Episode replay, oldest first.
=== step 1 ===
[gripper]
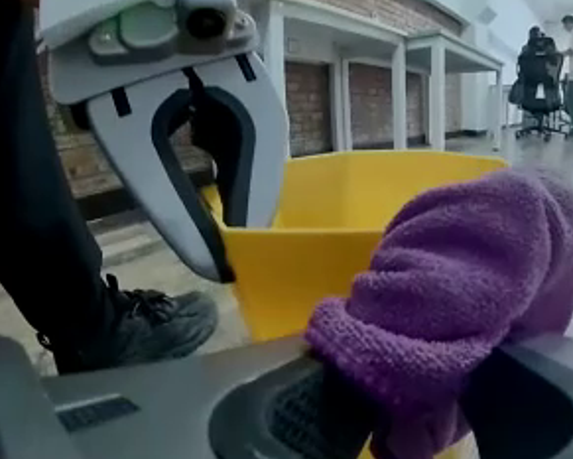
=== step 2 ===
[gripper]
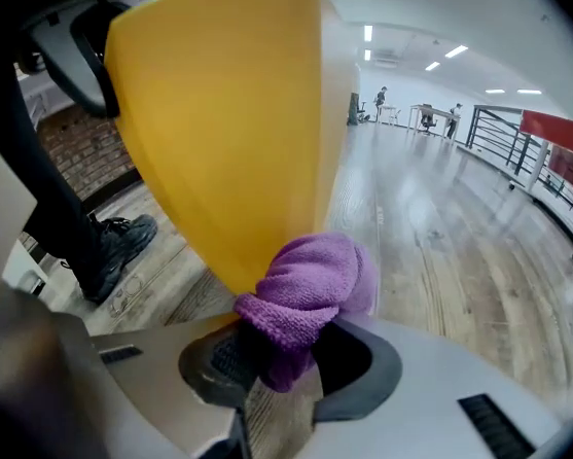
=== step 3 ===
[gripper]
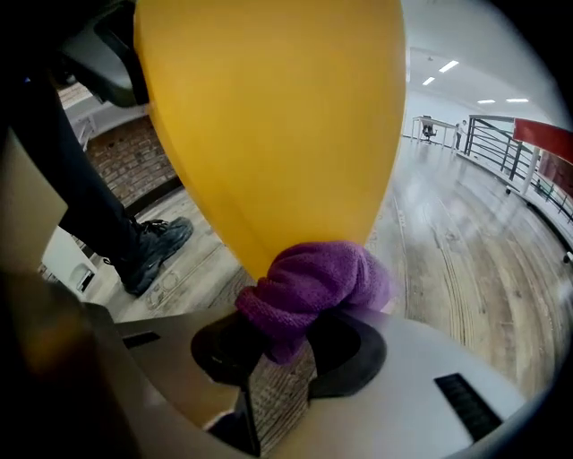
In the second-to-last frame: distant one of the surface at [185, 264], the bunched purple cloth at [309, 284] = surface at [185, 264]
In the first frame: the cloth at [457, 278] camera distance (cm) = 6.7
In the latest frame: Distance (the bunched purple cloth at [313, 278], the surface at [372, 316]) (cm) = 4.1
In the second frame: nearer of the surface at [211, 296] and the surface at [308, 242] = surface at [308, 242]
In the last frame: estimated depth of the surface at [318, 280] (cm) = 7.6
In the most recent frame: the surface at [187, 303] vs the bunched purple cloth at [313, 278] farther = surface at [187, 303]
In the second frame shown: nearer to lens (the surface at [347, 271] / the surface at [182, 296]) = surface at [347, 271]
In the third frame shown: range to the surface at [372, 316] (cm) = 6.0
